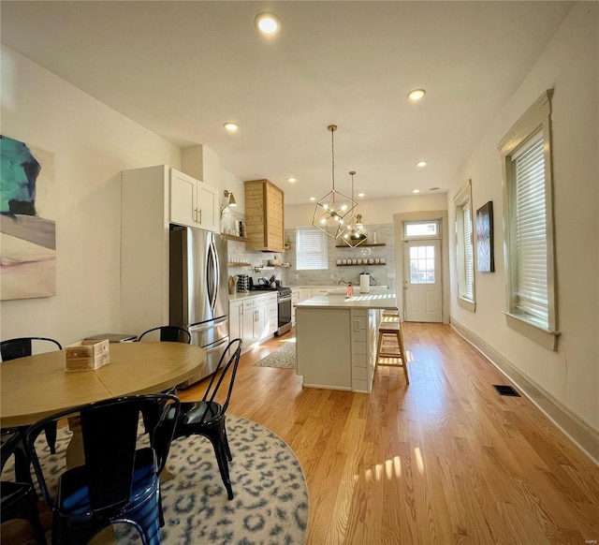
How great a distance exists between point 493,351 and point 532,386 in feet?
3.37

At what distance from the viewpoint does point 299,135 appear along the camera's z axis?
3732 mm

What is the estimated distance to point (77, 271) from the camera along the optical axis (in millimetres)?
2760

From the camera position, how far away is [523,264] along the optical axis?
299 centimetres

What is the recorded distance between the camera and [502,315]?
3416mm

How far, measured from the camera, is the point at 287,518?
146 cm

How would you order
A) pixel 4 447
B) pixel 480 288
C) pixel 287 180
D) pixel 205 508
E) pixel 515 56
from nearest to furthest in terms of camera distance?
1. pixel 4 447
2. pixel 205 508
3. pixel 515 56
4. pixel 480 288
5. pixel 287 180

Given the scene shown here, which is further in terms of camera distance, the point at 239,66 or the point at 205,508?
the point at 239,66

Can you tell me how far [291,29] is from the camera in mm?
2088

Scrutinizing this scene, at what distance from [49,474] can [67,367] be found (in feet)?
3.06

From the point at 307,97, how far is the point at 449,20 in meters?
1.31

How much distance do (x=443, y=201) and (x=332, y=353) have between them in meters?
5.30

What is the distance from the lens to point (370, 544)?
131cm

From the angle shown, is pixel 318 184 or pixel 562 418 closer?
pixel 562 418

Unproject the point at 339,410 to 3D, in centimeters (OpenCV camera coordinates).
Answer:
(35, 121, 258)

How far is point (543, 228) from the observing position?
2557 mm

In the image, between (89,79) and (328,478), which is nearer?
(328,478)

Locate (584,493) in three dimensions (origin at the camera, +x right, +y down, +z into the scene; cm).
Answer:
(153, 118, 158)

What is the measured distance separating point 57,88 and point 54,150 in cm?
55

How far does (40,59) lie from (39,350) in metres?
2.37

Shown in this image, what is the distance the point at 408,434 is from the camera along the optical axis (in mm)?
2182

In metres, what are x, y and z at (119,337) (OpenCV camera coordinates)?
(-1.71, 0.62, 2.80)

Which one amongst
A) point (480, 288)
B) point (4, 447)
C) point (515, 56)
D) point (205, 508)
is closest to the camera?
point (4, 447)
